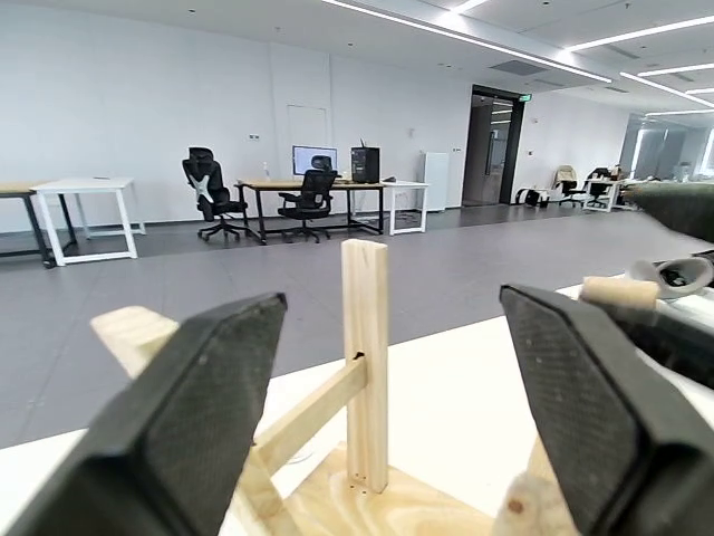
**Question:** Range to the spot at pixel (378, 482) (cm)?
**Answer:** I'd estimate 30.1cm.

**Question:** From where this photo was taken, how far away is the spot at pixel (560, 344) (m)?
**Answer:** Looks like 0.069m.

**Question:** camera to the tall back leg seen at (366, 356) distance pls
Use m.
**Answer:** Maybe 0.262m.

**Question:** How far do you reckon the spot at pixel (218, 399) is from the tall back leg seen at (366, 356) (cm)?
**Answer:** approx 20.0cm

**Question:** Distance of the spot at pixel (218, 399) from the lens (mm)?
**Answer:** That's 66mm.

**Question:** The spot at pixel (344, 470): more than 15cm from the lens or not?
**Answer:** Yes.

